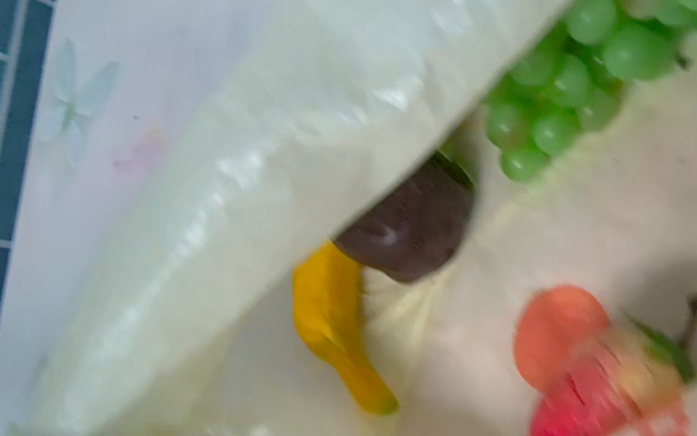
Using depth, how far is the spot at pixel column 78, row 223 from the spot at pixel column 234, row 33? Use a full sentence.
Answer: The distance separating the spot at pixel column 78, row 223 and the spot at pixel column 234, row 33 is roughly 19.6 cm.
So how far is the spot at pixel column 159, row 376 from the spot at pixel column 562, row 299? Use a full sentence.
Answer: The 3D distance between the spot at pixel column 159, row 376 and the spot at pixel column 562, row 299 comes to 14.3 cm.
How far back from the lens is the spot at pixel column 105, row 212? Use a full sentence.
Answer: The spot at pixel column 105, row 212 has a depth from the camera of 48.2 cm.
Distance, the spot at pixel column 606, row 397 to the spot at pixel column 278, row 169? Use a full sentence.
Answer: The actual distance between the spot at pixel column 606, row 397 and the spot at pixel column 278, row 169 is close to 10.9 cm.
